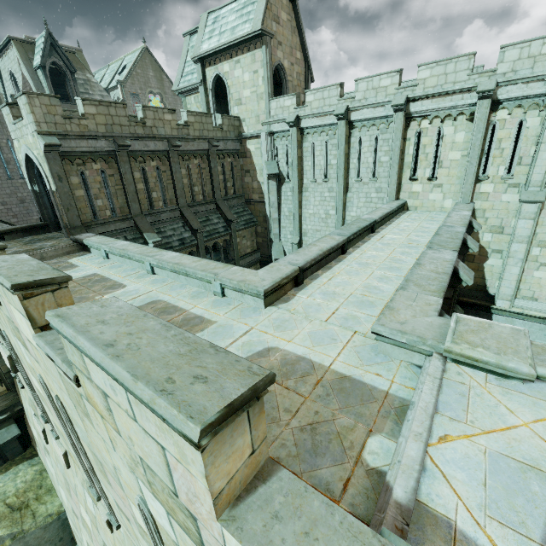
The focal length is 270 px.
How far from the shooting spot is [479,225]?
40.2 feet

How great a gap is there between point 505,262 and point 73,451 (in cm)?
1876

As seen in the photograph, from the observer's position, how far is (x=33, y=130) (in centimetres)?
1198

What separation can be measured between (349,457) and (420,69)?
1739 centimetres

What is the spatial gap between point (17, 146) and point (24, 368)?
12610mm

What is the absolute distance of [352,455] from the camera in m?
3.12

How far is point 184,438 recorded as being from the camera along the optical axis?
1.54 m

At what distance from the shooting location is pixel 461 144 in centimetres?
1381

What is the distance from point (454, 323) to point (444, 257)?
11.6ft

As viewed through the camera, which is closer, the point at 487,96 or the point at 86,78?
the point at 487,96

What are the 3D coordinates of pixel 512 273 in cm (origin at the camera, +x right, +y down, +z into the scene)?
(1203, 2, 1372)

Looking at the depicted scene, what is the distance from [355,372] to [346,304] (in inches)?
86.6

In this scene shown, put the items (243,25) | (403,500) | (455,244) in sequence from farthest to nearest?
(243,25), (455,244), (403,500)

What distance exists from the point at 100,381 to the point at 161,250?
294 inches

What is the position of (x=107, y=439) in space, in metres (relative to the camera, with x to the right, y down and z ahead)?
(-2.01, 2.02, 3.31)

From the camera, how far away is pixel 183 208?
1811 centimetres

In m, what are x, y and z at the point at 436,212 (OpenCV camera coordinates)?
(9.03, -3.33, 15.09)

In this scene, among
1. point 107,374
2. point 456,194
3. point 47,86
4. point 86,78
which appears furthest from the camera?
point 86,78

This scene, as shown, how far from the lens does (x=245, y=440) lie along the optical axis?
1.92m

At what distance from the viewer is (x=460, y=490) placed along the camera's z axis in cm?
246

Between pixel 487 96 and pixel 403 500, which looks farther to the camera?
pixel 487 96

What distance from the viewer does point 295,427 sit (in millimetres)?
3494

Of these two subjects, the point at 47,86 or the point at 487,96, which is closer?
the point at 487,96
